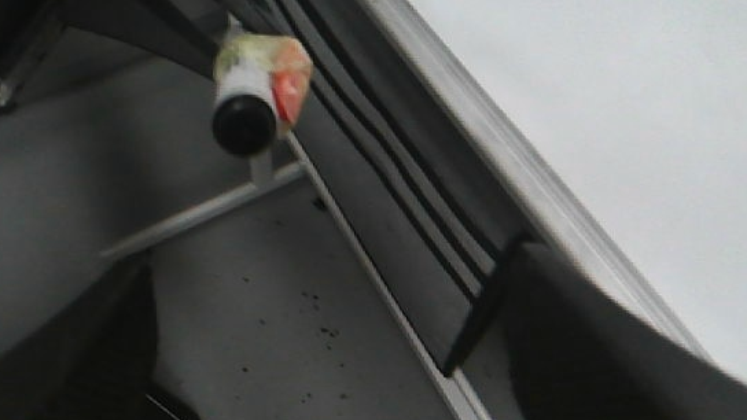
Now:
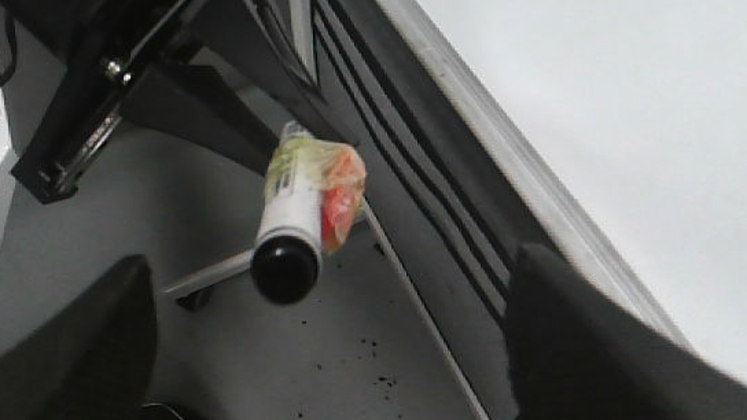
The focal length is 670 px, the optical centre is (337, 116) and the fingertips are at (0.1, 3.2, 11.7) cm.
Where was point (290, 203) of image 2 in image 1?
[244, 74]
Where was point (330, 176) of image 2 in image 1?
[277, 62]
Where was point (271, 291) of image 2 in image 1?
[234, 144]
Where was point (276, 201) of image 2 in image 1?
[230, 74]
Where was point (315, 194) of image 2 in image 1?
[265, 73]
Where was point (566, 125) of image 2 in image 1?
[493, 43]
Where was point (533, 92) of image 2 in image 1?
[462, 13]
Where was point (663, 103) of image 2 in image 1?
[582, 18]
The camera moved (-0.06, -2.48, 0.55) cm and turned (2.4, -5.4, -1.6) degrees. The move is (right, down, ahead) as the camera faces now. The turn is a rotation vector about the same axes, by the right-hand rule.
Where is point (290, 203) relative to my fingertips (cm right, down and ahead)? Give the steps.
Match in image 1: (244, 74)
Lens distortion: small
With the camera's turn undone = (244, 74) rotated by (-2.4, 5.4, 1.6) degrees = (309, 101)
Disparity in y = 101 − 203 = -102 px
Pixels from centre = 101 − 116 = -15 px
Depth = (focal length × move down − pixels from centre × move ahead) / disparity = (670 × (-2.48) − (-15) × 0.55) / (-102) = (-1661.6 − (-8.25)) / (-102) = -1653.35 / (-102) = 16.2 cm
Right of the camera = (x − centre x) × depth / focal length = (290 − 337) × 16.2 / 670 = -1.1 cm
Down from the camera = (y − centre y) × depth / focal length = (203 − 116) × 16.2 / 670 = 2.1 cm
Offset = (right, down, depth) − fingertips = (-1.1, 2.1, 16.2) − (0.1, 3.2, 11.7) = (-1.2, -1.1, 4.5) cm
Between the fingers? no
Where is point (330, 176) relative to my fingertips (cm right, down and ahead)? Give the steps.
Match in image 1: (277, 62)
Lens distortion: small
With the camera's turn undone = (277, 62) rotated by (-2.4, 5.4, 1.6) degrees = (342, 90)
Disparity in y = 90 − 176 = -86 px
Pixels from centre = 90 − 116 = -26 px
Depth = (focal length × move down − pixels from centre × move ahead) / disparity = (670 × (-2.48) − (-26) × 0.55) / (-86) = (-1661.6 − (-14.3)) / (-86) = -1647.3 / (-86) = 19.2 cm
Right of the camera = (x − centre x) × depth / focal length = (330 − 337) × 19.2 / 670 = -0.2 cm
Down from the camera = (y − centre y) × depth / focal length = (176 − 116) × 19.2 / 670 = 1.7 cm
Offset = (right, down, depth) − fingertips = (-0.2, 1.7, 19.2) − (0.1, 3.2, 11.7) = (-0.3, -1.5, 7.5) cm
Between the fingers? no
